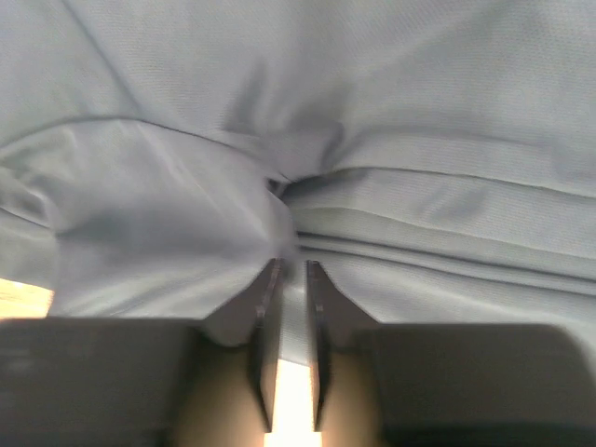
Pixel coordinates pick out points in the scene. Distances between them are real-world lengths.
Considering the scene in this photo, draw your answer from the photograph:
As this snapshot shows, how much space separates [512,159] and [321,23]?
0.335 ft

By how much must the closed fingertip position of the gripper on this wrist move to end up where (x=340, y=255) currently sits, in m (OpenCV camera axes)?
(0.025, 0.000, 0.048)

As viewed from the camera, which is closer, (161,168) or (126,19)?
(126,19)

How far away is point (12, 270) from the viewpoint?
10.38 inches

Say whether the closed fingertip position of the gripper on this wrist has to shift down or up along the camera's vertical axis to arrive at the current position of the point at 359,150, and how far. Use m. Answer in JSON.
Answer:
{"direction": "up", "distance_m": 0.053}

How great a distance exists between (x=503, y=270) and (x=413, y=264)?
0.043 metres

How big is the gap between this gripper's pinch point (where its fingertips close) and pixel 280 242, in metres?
0.038

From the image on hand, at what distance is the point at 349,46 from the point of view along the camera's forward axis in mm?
158

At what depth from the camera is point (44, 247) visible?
246mm

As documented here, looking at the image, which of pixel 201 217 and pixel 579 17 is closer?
pixel 579 17

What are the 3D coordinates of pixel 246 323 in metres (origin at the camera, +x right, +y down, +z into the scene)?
(-0.012, 0.022, 0.081)

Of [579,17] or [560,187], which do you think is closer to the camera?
[579,17]

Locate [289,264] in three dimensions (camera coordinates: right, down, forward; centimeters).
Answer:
(-0.5, 2.2, 19.5)

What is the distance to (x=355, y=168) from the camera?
178 millimetres

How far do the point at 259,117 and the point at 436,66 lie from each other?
82 millimetres

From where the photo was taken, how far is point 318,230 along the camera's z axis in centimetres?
19.5

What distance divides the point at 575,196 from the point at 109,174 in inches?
9.11

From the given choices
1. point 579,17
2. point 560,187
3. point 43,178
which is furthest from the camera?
point 43,178

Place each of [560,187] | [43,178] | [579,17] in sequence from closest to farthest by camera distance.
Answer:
[579,17] < [560,187] < [43,178]

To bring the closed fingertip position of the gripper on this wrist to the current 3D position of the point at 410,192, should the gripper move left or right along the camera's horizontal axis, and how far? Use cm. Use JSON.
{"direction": "right", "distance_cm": 5.6}

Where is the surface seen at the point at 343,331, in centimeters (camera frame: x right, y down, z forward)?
(0.9, 2.3, 7.7)

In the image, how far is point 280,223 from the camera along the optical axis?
7.29 inches

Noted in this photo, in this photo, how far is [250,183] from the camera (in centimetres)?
18.2

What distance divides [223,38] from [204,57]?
12mm

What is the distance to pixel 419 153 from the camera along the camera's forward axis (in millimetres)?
168

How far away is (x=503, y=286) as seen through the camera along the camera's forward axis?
18.1 cm
